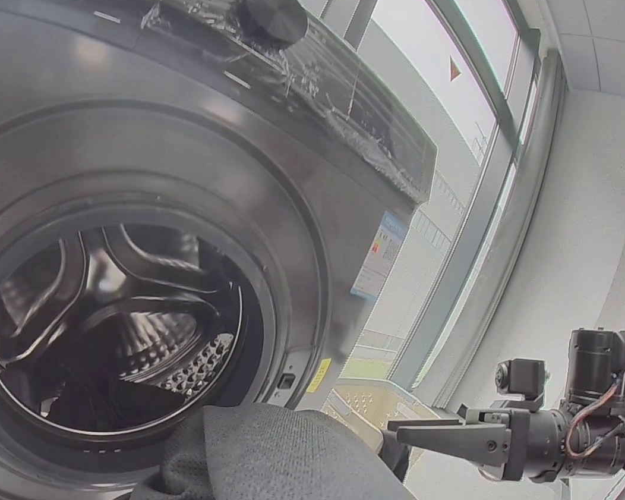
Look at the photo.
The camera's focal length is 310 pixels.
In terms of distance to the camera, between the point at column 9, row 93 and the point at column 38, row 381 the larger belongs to the point at column 38, row 381.
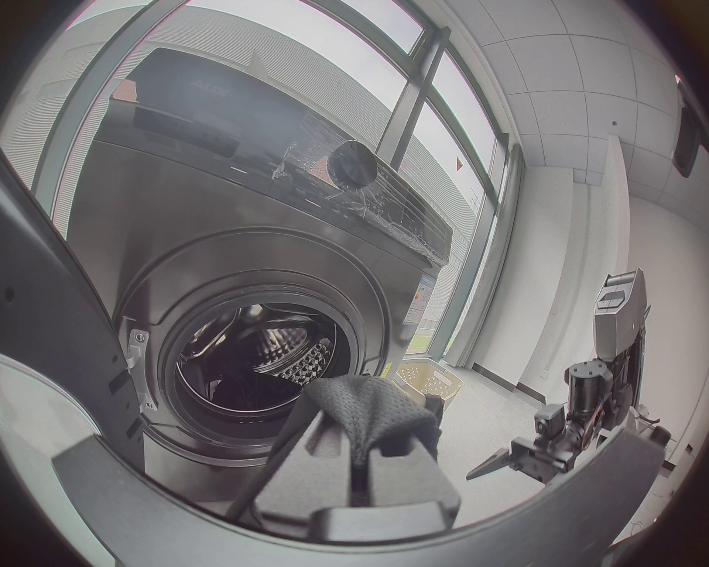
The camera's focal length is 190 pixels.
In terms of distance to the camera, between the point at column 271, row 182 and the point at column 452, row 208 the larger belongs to the point at column 452, row 208.
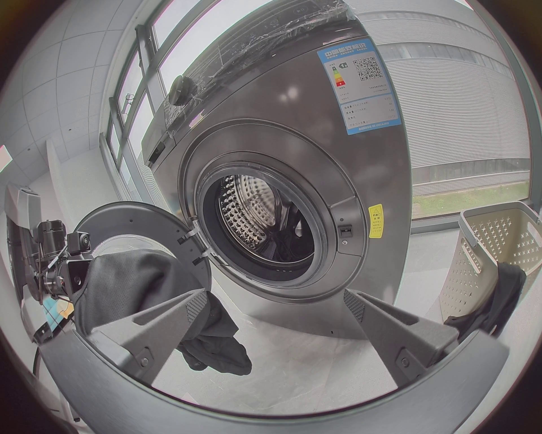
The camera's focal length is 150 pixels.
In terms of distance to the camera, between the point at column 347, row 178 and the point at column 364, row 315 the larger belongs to the point at column 347, row 178.
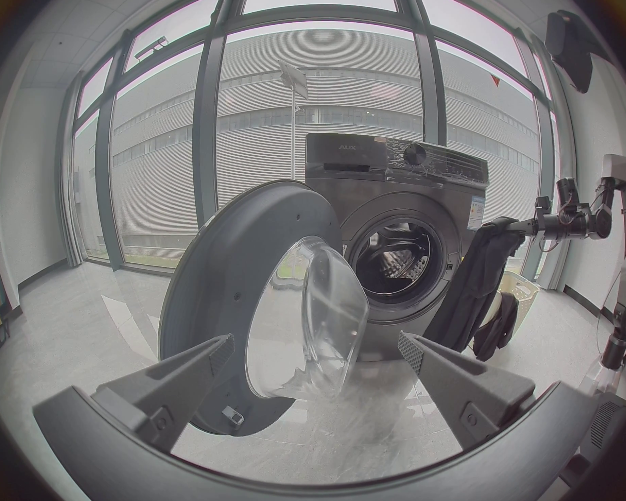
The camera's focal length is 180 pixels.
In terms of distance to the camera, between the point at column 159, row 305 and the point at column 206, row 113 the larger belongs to the point at column 159, row 305.
